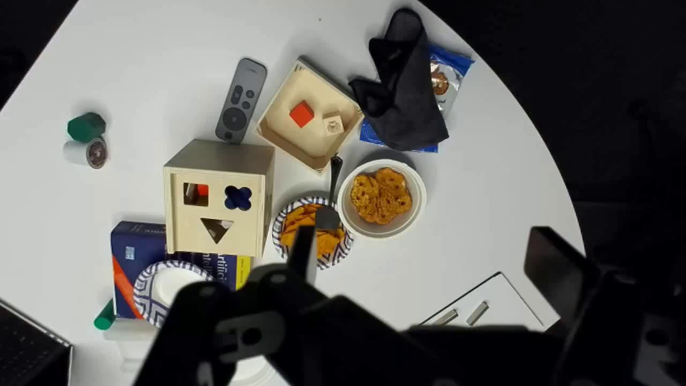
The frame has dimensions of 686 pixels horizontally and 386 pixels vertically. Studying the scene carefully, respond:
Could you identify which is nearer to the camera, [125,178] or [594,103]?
[125,178]

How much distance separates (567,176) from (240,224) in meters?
1.411

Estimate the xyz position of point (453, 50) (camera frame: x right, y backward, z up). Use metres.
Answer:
(0.176, -0.637, 0.234)

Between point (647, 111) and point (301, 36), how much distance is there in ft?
4.808

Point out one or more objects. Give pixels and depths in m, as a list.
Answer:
- square pale-wood tray (311,91): 0.649 m
- slim grey plastic-looking remote (241,101): 0.644 m

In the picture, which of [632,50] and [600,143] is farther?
[600,143]

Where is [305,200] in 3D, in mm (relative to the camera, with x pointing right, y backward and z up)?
(-70, -691, -9)

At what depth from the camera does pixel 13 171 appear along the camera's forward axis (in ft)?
2.173

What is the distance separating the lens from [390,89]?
24.24 inches

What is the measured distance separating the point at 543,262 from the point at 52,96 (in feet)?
2.421

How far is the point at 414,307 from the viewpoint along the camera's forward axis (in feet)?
2.754

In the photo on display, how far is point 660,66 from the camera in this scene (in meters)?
1.405

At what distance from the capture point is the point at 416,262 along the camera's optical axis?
794mm

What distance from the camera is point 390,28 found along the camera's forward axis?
0.609 metres

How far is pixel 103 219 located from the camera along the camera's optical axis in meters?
0.708

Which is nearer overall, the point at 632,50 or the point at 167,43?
the point at 167,43

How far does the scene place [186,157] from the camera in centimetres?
57.9

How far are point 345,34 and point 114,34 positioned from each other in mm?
349
